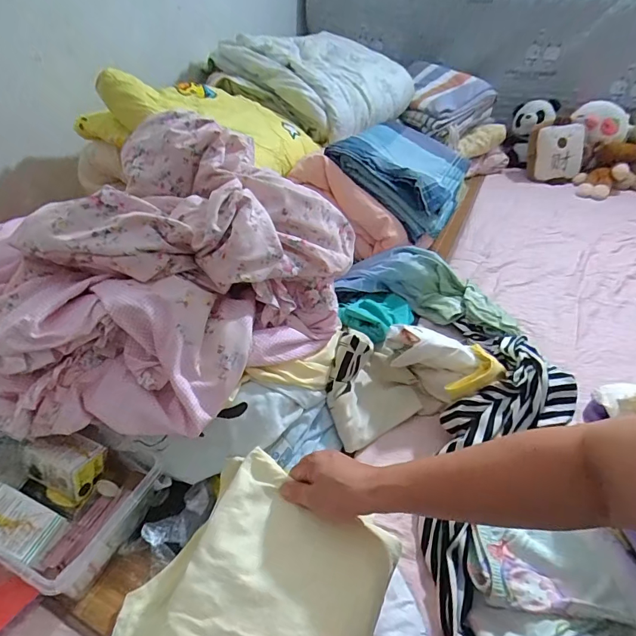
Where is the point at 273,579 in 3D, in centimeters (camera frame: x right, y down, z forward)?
(-4.4, 25.7, 41.2)

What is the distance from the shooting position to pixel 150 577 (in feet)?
1.545

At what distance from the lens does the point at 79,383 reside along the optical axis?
0.484m

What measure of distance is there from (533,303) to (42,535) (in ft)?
3.072

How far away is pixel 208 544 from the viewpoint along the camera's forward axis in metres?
0.437

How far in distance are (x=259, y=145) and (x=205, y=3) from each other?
745mm

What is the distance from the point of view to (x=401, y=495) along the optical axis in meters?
0.406

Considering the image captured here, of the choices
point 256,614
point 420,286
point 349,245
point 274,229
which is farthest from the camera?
point 420,286

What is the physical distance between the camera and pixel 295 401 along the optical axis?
0.561m

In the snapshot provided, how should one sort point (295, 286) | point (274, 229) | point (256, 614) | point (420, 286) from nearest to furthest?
point (256, 614)
point (274, 229)
point (295, 286)
point (420, 286)

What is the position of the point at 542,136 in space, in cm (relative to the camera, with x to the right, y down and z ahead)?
(77.0, -62.3, 143.5)

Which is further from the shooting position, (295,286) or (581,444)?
(295,286)

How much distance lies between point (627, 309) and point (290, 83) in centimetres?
92.8

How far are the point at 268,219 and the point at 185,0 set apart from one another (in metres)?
1.127

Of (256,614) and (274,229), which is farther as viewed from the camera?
(274,229)

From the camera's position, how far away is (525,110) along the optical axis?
5.108 feet

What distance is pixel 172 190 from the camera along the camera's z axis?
54.8 centimetres

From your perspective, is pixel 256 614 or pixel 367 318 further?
pixel 367 318

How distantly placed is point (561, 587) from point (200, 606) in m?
0.383

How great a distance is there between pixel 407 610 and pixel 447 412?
10.28 inches

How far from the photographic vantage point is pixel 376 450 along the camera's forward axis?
609 mm

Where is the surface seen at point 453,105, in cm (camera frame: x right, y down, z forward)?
(44.6, -70.3, 138.2)

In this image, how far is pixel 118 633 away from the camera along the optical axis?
0.433 meters
